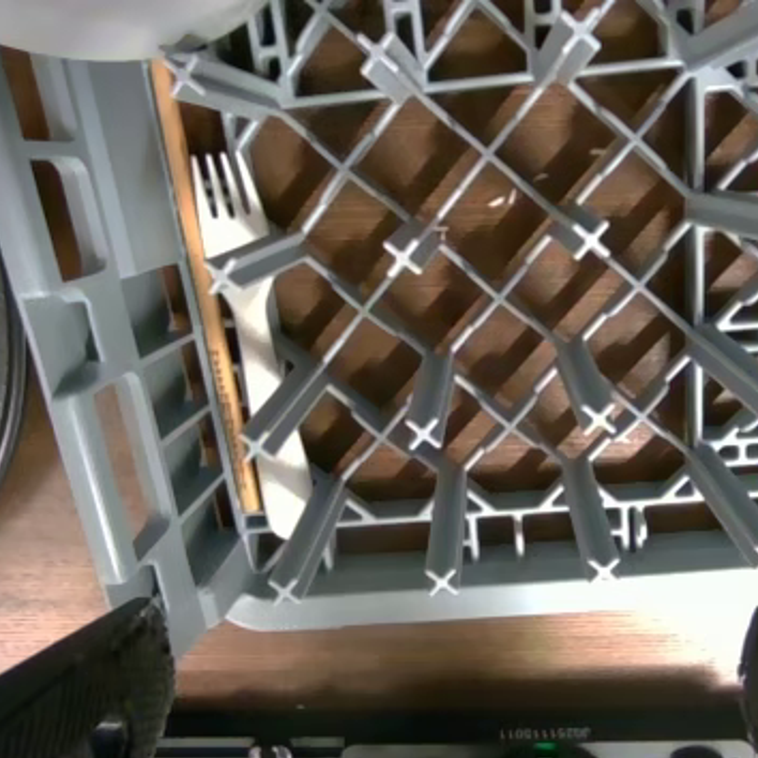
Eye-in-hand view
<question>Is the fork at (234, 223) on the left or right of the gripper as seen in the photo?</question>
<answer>Left</answer>
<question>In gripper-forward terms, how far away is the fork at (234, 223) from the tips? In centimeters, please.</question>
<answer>19.2 centimeters</answer>
